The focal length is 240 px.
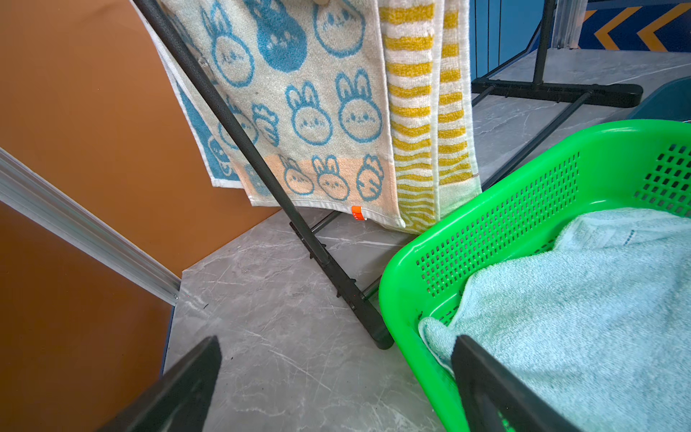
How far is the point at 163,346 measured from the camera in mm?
507

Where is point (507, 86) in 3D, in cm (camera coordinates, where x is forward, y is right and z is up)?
(57.2, 40.0, 27.9)

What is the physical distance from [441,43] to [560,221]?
1.034 feet

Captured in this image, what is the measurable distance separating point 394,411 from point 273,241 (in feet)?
1.243

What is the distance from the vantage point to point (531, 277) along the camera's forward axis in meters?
0.277

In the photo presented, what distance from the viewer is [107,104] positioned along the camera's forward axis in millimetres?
406

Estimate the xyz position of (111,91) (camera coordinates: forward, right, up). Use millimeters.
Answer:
(400, -375, 187)

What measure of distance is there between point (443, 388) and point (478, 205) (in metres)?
0.189

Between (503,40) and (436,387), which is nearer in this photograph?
(436,387)

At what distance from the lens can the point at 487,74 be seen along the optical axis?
659mm

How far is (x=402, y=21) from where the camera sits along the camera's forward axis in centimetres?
16.1

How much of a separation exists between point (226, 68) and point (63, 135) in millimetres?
384

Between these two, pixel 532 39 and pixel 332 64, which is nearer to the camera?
pixel 332 64

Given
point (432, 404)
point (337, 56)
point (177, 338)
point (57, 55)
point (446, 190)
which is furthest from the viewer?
point (177, 338)

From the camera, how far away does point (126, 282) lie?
0.510m

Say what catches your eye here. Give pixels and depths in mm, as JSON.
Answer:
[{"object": "bunny towel", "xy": [329, 93], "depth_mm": 251}]

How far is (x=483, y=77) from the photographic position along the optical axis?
2.168ft

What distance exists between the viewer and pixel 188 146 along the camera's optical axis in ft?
1.584
